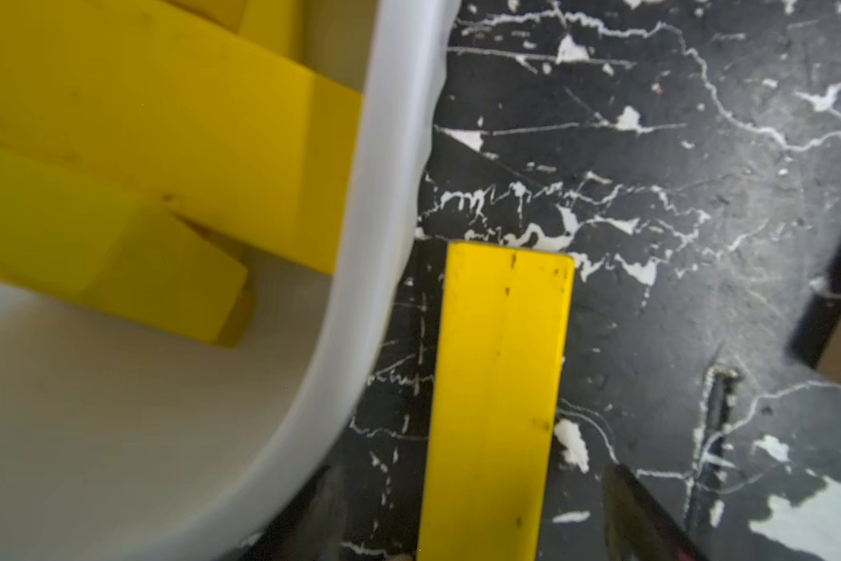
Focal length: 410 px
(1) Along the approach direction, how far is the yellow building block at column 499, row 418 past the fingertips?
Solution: 0.008m.
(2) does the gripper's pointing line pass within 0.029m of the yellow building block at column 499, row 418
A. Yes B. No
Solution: A
